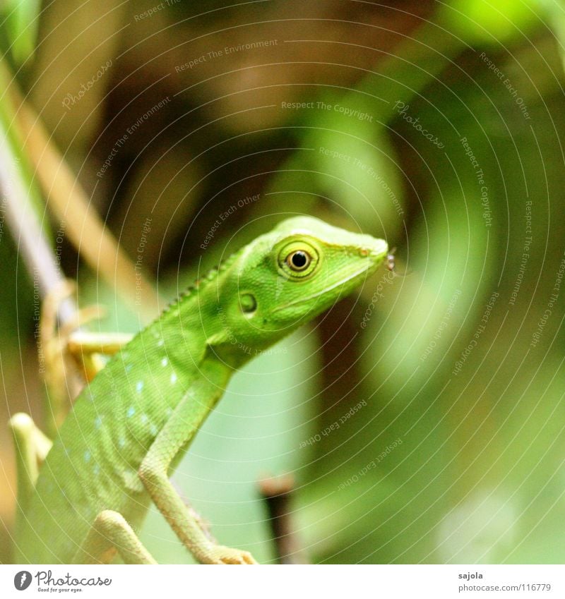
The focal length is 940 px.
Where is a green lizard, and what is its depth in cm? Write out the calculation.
Position in the image: (171, 397)
Opposite edges: (22, 561), (330, 228)
Apparent span = √((330 - 22)² + (561 - 228)²) = 454 px
Actual span ≈ 7.9 cm
Distance = focal length · actual span / apparent span = 940 · 7.9 / 454 = 16.4 cm
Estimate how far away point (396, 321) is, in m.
0.192
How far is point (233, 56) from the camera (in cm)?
19.1
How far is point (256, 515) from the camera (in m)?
0.178
